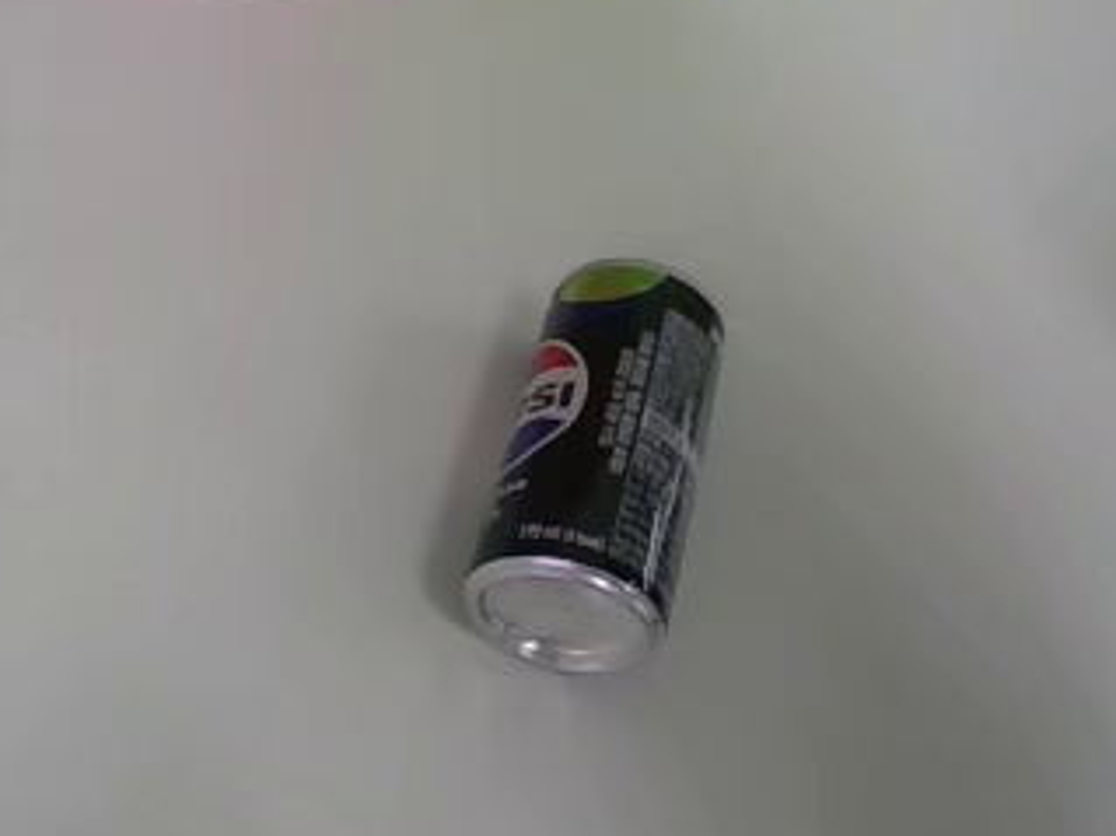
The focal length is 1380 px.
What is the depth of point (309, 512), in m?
0.359
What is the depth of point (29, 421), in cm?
33.5
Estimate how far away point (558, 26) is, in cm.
48.7
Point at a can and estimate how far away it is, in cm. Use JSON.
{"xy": [599, 456], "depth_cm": 34.5}
